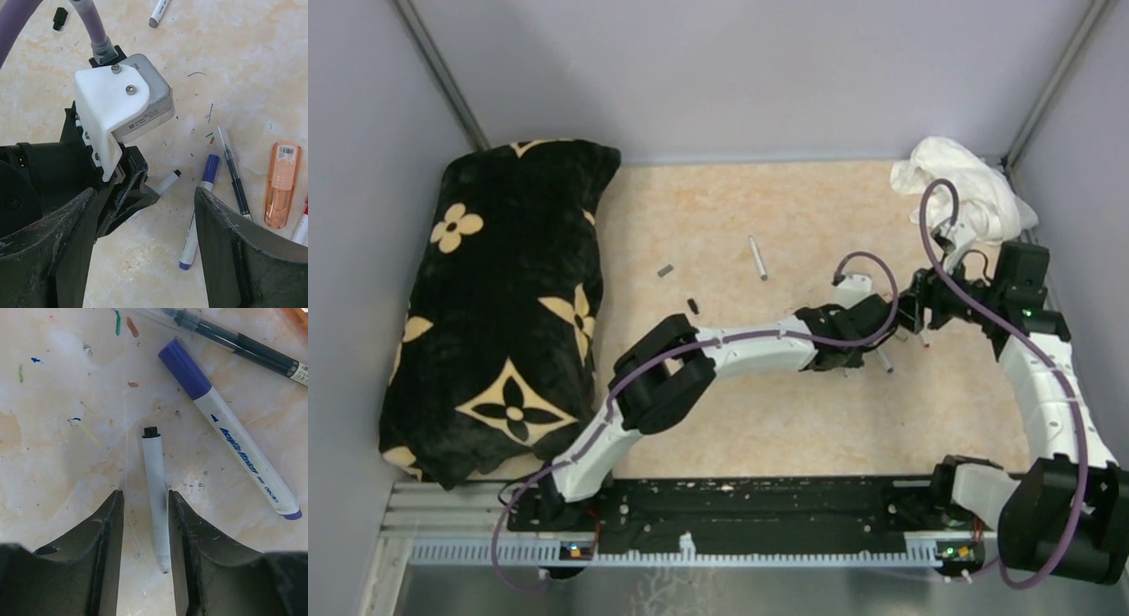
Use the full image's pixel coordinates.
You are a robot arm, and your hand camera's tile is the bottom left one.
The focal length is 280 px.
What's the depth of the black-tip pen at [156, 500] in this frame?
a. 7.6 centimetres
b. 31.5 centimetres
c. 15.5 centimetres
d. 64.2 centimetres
c.

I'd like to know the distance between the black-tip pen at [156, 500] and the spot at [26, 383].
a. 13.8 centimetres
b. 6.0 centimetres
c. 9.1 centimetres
c.

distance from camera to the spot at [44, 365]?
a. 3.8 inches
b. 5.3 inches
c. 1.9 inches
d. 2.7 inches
b.

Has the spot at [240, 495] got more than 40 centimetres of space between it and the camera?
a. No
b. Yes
a.

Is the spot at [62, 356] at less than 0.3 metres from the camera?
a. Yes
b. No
a.

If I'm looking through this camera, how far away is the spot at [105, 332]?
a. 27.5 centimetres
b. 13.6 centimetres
b.

